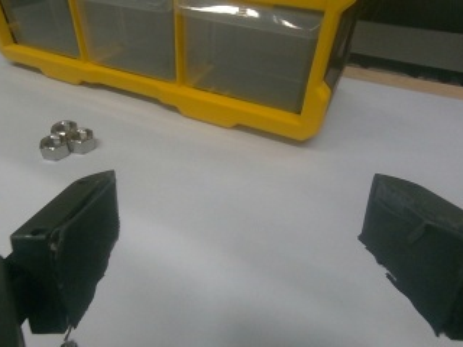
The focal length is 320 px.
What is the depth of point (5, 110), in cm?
31.4
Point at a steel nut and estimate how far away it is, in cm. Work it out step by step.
Location: (83, 142)
Edge pixels: (70, 145), (93, 136)
Size in pixels = sqrt((93 - 70)^2 + (145 - 136)^2) = 25 px
Physical size: about 2.0 cm
Distance = focal length * physical size / size in pixels = 320 * 2.0 / 25 = 25.6 cm
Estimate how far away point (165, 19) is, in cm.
26.8
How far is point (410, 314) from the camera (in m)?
0.17
